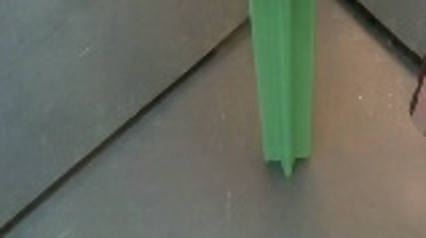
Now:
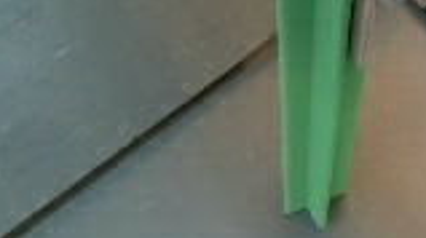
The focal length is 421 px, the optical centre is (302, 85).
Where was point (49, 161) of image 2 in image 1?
[80, 130]
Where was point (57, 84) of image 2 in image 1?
[83, 74]
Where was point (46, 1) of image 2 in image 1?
[72, 16]
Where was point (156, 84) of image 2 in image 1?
[153, 69]
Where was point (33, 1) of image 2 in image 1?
[63, 17]
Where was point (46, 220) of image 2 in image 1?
[80, 172]
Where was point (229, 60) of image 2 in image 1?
[204, 48]
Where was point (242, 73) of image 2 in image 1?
[214, 57]
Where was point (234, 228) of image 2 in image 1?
[215, 165]
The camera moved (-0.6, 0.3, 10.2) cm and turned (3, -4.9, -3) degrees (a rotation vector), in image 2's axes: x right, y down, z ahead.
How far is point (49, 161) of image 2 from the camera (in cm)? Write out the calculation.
In image 1: (80, 130)
Lens distortion: small, but non-square pixels can throw off triangulation
Depth ≈ 22.0 cm
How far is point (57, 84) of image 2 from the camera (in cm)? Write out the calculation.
In image 1: (83, 74)
Lens distortion: small
With the camera's turn undone = (83, 74) rotated by (-3, 4.9, 3) degrees = (127, 86)
Shift in x = 127 − 57 = 70 px
Pixels from centre = 127 − 302 = -175 px
Depth = (focal length × move right − pixels from centre × move ahead) ÷ shift = (421 × (-0.6) − (-175) × 10.2) ÷ 70 = (-252.6 − (-1785)) ÷ 70 = 1532.4 ÷ 70 = 21.9 cm
